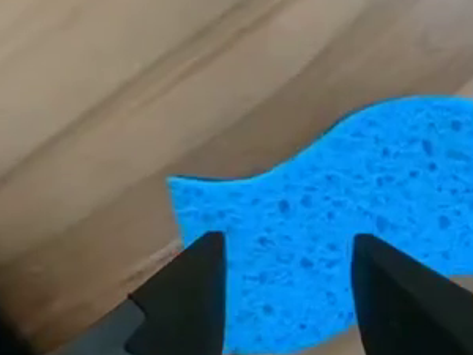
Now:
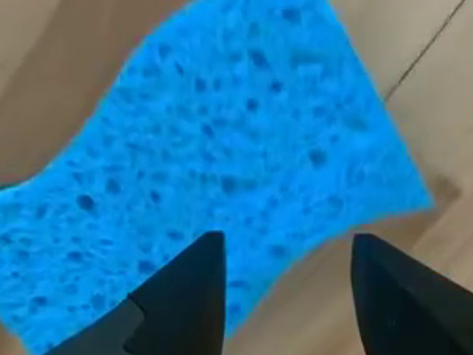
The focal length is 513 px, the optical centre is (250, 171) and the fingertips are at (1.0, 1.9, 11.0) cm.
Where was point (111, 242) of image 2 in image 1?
[290, 238]
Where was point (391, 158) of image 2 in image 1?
out of view
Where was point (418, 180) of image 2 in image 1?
out of view
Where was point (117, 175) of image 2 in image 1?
[311, 194]
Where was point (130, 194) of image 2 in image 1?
[314, 209]
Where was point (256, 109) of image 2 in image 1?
[415, 177]
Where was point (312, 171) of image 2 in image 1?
[437, 230]
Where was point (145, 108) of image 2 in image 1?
[346, 155]
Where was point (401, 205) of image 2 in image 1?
out of view
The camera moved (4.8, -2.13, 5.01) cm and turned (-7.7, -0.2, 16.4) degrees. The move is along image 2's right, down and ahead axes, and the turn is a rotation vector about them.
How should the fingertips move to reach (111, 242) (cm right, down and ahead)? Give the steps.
In image 1: (290, 238)
Lens distortion: small
Without the rotation = (290, 238) rotated by (7.7, 0.2, -16.4) degrees = (299, 155)
Parallax in x = 299 - 111 = 188 px
Pixels from centre = 299 - 250 = 49 px
Depth = (focal length * move right - pixels from centre * move ahead) / parallax = (513 * 4.8 - 49 * 5.01) / 188 = (2462.4 - 245.49) / 188 = 2216.91 / 188 = 11.8 cm
Right of the camera = (x - centre x) * depth / focal length = (111 - 250) * 11.8 / 513 = -3.2 cm
Down from the camera = (y - centre y) * depth / focal length = (242 - 171) * 11.8 / 513 = 1.6 cm
From the fingertips = (right, down, depth) - fingertips = (-3.2, 1.6, 11.8) - (1.0, 1.9, 11.0) = (-4.2, -0.3, 0.8) cm
Between the fingers? maybe
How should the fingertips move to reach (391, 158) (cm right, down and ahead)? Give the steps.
In image 1: out of view, so can't triangulate
Estimated depth: about 12.1 cm
Right of the camera = (x - centre x) * depth / focal length = (391 - 250) * 12.1 / 513 = 3.3 cm
Down from the camera = (y - centre y) * depth / focal length = (158 - 171) * 12.1 / 513 = -0.3 cm
From the fingertips = (right, down, depth) - fingertips = (3.3, -0.3, 12.1) - (1.0, 1.9, 11.0) = (2.3, -2.2, 1.1) cm
Between the fingers? no
